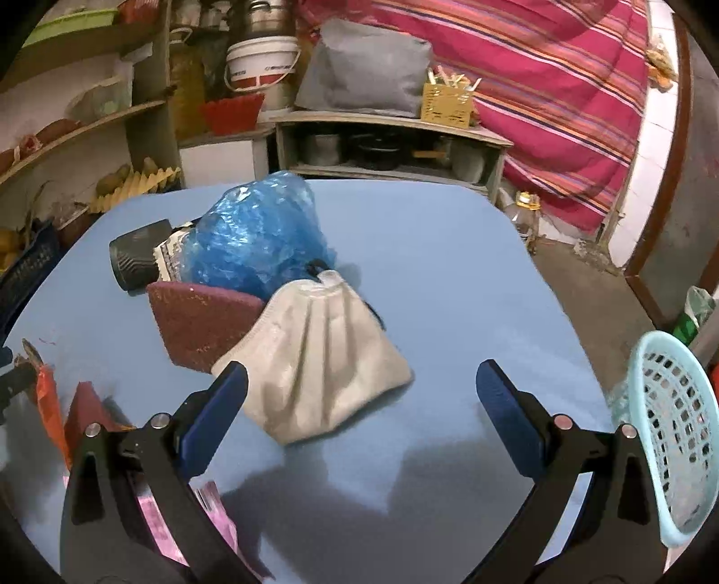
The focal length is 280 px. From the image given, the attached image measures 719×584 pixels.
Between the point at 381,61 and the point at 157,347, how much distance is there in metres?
0.930

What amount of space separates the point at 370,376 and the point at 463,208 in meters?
0.305

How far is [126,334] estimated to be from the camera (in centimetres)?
18.0

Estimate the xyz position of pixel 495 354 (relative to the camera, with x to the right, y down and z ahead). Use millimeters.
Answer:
(101, 51, 184)

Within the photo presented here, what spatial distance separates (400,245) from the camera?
0.932ft

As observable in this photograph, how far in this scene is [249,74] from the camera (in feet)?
2.487

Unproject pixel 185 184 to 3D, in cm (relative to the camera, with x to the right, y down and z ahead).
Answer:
(-62.9, -36.8, 81.3)

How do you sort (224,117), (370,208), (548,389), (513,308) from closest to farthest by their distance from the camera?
(548,389), (513,308), (370,208), (224,117)

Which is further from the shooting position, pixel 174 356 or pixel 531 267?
pixel 531 267

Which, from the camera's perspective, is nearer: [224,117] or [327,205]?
[327,205]

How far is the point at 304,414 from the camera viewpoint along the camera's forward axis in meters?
0.126

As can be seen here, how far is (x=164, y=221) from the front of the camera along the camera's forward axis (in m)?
0.239

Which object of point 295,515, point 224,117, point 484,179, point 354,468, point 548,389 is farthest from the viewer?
point 484,179

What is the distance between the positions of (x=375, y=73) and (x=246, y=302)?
88.9 cm

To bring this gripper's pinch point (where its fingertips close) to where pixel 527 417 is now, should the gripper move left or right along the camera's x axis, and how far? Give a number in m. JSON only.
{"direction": "right", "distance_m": 0.050}

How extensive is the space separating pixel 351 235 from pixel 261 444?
0.222m

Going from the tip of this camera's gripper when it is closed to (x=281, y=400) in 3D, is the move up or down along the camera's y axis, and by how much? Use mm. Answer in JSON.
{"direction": "down", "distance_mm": 20}

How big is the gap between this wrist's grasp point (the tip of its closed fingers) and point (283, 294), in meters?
0.052

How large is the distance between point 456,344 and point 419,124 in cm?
75.2

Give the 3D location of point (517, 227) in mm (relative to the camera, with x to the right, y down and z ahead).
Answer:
(681, -252, 1036)

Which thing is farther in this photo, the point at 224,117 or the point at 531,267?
the point at 224,117

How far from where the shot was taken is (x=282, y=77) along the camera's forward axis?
0.812m

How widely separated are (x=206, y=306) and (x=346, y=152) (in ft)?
3.038

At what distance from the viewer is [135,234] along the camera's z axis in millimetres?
211

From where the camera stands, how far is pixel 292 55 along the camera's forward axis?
78.2cm

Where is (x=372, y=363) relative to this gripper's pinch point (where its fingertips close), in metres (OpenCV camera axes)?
(0.006, 0.003, 0.011)

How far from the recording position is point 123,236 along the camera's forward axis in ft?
0.676
